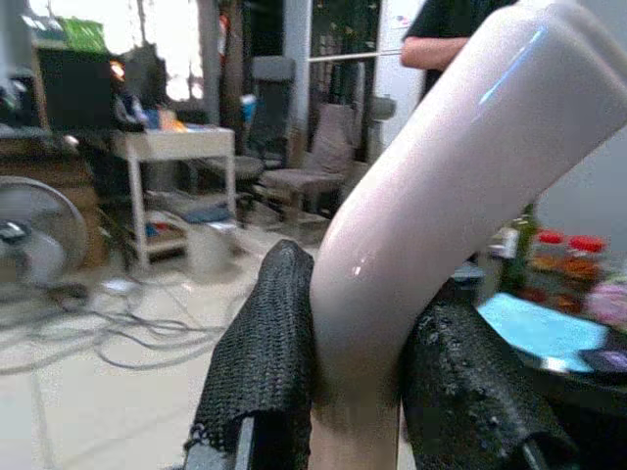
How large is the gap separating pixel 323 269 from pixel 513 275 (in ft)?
3.40

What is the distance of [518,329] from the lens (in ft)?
2.69

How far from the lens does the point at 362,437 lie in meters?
0.08

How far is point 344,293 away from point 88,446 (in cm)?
113.9

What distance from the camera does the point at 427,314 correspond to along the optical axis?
2.67 inches

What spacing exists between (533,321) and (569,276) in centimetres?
30.5

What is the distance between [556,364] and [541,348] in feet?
0.16

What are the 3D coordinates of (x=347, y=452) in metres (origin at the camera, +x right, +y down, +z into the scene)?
(0.007, 0.047, 0.083)

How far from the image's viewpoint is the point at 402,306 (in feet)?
0.22

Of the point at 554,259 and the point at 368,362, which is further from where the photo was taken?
the point at 554,259

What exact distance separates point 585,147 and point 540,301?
1.02 m

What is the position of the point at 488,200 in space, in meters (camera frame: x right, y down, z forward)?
(0.029, -0.005, 0.064)

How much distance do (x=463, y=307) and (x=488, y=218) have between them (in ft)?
0.05

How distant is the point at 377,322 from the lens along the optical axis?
0.222 feet

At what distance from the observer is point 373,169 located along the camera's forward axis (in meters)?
0.07

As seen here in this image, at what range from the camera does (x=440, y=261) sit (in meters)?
0.07

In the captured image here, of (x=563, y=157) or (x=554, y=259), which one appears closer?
(x=563, y=157)

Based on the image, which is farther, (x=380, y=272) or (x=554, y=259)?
(x=554, y=259)

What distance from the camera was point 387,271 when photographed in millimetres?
65

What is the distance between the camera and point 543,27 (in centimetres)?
6.1

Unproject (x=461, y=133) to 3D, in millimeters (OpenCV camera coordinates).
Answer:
(24, -16, 63)
